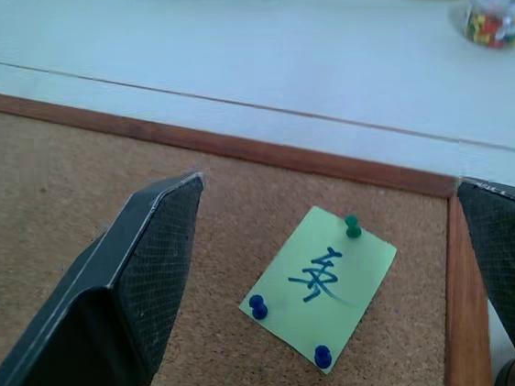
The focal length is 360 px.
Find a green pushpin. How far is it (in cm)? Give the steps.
Position in the image: (353, 231)
Endpoints: (351, 214), (354, 237)
Span in pixels = sqrt((354 - 351)**2 + (237 - 214)**2) = 23 px
Real span ~ 1.2 cm
Depth = focal length * real span / span in pixels = 360 * 1.2 / 23 = 18.8 cm
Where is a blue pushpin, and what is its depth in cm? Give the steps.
Position in the image: (259, 309)
Endpoints: (253, 295), (262, 318)
Span in pixels = sqrt((262 - 253)**2 + (318 - 295)**2) = 25 px
Real span ~ 1.2 cm
Depth = focal length * real span / span in pixels = 360 * 1.2 / 25 = 17.3 cm
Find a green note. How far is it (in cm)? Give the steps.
Position in the image: (321, 314)
Endpoints: (279, 251), (363, 312)
Span in pixels = sqrt((363 - 279)**2 + (312 - 251)**2) = 104 px
Real span ~ 5.1 cm
Depth = focal length * real span / span in pixels = 360 * 5.1 / 104 = 17.7 cm
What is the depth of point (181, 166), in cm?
23.7
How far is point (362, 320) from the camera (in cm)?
17.0
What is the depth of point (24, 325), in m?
0.175
